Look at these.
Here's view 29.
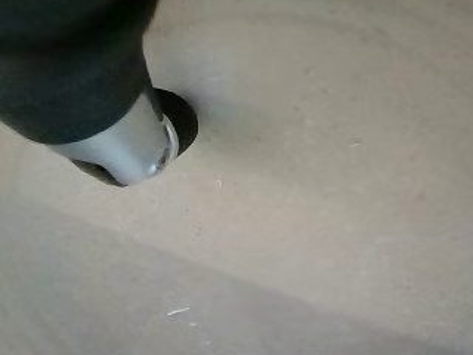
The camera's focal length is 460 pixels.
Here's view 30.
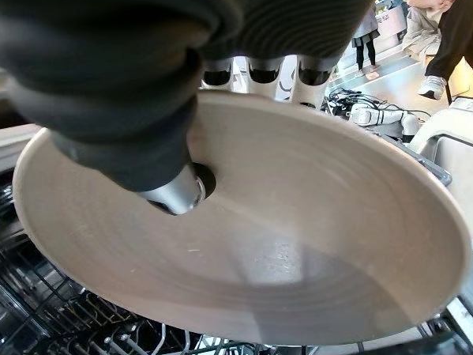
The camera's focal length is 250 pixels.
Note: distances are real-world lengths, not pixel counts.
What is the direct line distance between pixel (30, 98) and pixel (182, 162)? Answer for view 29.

8 centimetres

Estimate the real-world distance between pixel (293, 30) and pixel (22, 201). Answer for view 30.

14 centimetres

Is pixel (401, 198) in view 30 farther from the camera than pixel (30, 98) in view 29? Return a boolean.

true

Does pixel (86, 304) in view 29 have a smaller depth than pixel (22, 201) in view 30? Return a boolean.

false

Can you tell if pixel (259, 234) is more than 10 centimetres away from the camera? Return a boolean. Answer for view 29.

true

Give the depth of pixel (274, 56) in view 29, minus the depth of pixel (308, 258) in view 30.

-4 centimetres

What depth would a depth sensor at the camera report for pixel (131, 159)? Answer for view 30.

6 centimetres

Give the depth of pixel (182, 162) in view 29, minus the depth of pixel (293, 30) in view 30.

7 centimetres

